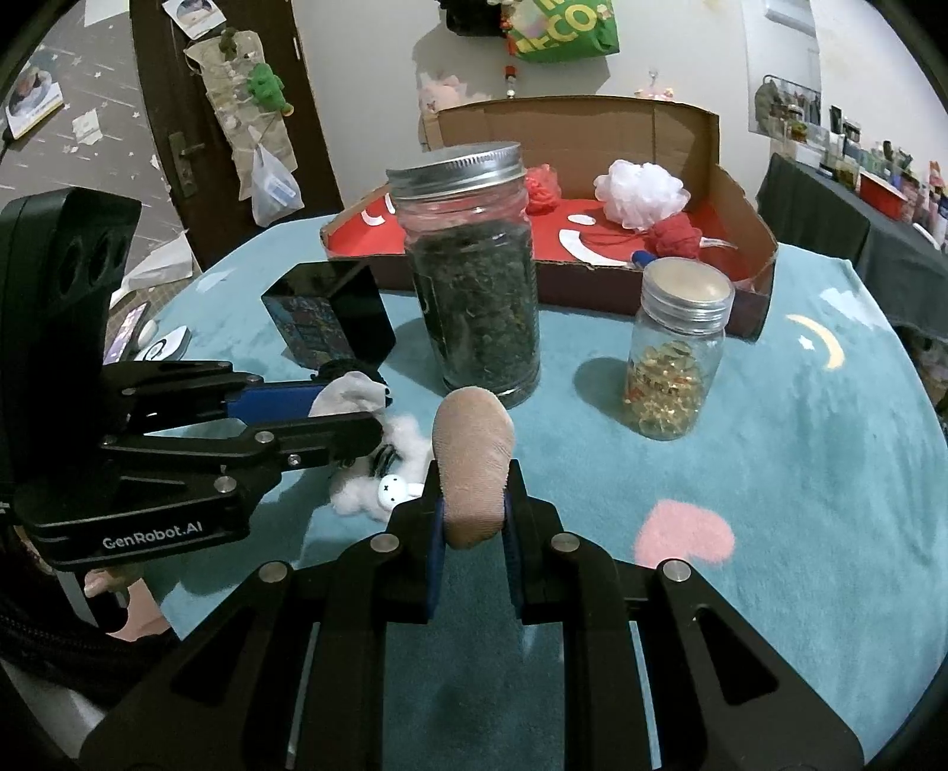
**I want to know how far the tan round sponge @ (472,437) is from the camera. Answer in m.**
0.11 m.

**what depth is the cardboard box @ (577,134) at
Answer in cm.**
36 cm.

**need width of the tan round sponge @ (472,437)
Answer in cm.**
2 cm.

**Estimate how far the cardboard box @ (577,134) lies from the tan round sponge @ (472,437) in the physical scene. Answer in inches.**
17 in.

